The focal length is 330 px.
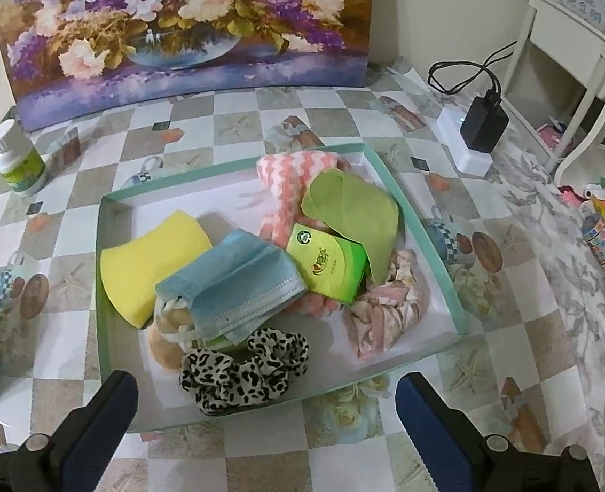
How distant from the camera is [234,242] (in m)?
0.259

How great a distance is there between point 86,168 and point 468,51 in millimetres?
715

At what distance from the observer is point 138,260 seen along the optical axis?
0.832ft

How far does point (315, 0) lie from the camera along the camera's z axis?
391mm

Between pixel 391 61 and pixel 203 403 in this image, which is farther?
pixel 391 61

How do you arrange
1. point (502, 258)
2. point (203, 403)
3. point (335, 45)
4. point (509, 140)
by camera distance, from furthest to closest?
point (509, 140)
point (335, 45)
point (502, 258)
point (203, 403)

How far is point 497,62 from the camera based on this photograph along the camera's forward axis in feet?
1.756

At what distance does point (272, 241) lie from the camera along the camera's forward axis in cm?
27.2

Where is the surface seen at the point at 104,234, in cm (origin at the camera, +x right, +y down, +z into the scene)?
(-19.8, -1.6, 28.9)

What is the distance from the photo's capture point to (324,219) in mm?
274

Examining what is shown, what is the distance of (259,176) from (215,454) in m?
0.277

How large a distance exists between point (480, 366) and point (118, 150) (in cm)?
49.3

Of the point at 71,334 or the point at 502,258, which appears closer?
the point at 71,334

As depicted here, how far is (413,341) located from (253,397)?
0.149m

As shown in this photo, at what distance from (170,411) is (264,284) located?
0.126 metres

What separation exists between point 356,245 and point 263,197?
12.6 cm

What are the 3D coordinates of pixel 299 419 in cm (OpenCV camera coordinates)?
(0.1, 13.3, 22.8)

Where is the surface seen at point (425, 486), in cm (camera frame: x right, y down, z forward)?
(10.6, 18.6, 19.7)

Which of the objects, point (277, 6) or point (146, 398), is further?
point (277, 6)

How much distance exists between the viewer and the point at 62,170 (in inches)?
14.13

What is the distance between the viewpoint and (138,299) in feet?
0.788

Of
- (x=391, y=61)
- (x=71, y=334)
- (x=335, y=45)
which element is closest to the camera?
(x=71, y=334)

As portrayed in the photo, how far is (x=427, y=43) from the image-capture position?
0.525 metres
